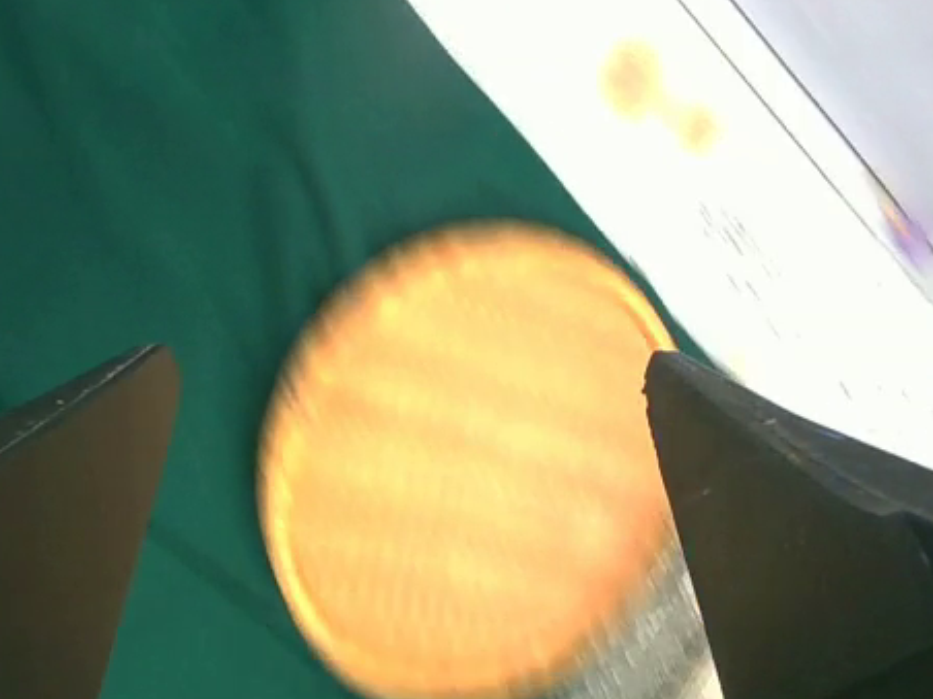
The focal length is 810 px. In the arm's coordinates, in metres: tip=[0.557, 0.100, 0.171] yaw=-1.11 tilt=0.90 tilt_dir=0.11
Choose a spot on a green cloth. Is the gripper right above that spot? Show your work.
Green cloth: at (108, 100)
Going straight down, the gripper lands at: (248, 301)
Offset right in the image ≈ -0.045 m
Offset up in the image ≈ 0.067 m
Image right, in the arm's axes = (cos(yaw), sin(yaw)) = (cos(-1.11), sin(-1.11)) = (0.445, -0.896)
Image up, in the arm's axes = (-sin(yaw), cos(yaw)) = (0.896, 0.445)
Move = offset right × image right + offset up × image up = -0.045 × (0.445, -0.896) + 0.067 × (0.896, 0.445) = (0.040, 0.070) m
Goal = tip + move = (0.557, 0.100) + (0.040, 0.070) = (0.597, 0.170) m
Distance to move = √(0.040² + 0.070²) = 0.081 m
Lined up (within 0.02 m)? 0.081 ≥ 0.02, so no
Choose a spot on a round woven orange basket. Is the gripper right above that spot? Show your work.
Round woven orange basket: at (465, 520)
Going straight down, the gripper lands at: (248, 301)
Offset right in the image ≈ 0.081 m
Offset up in the image ≈ -0.087 m
Image right, in the arm's axes = (cos(yaw), sin(yaw)) = (cos(-1.11), sin(-1.11)) = (0.445, -0.896)
Image up, in the arm's axes = (-sin(yaw), cos(yaw)) = (0.896, 0.445)
Move = offset right × image right + offset up × image up = 0.081 × (0.445, -0.896) + (-0.087) × (0.896, 0.445) = (-0.042, -0.111) m
Goal = tip + move = (0.557, 0.100) + (-0.042, -0.111) = (0.515, -0.011) m
Distance to move = √((-0.042)² + (-0.111)²) = 0.119 m
Lined up (within 0.02 m)? 0.119 ≥ 0.02, so no
